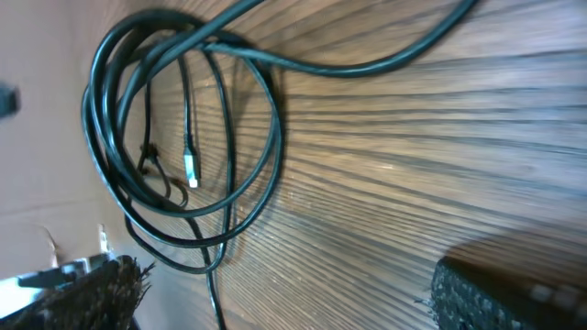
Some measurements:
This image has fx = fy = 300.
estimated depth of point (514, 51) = 7.4 cm
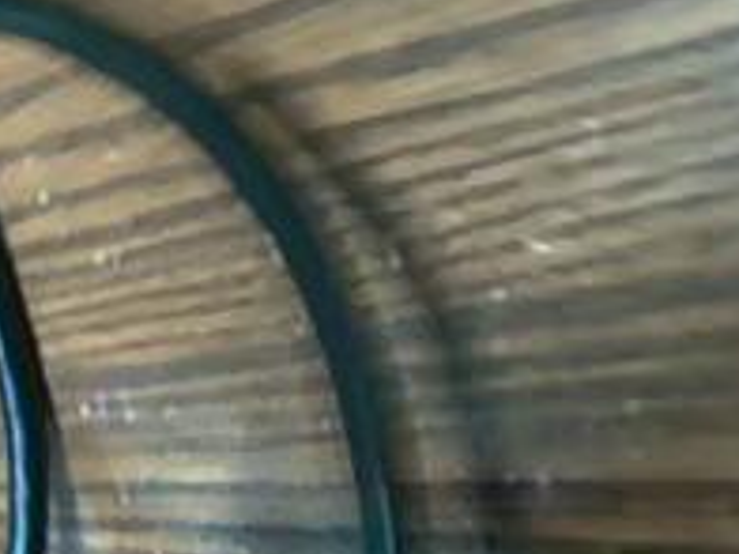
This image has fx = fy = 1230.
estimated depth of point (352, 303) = 10.3 cm
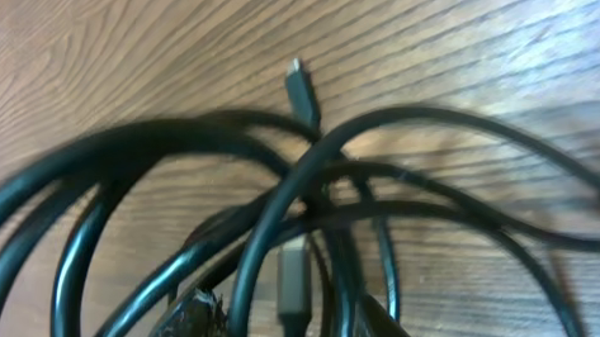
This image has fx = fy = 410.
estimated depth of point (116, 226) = 30.5 cm
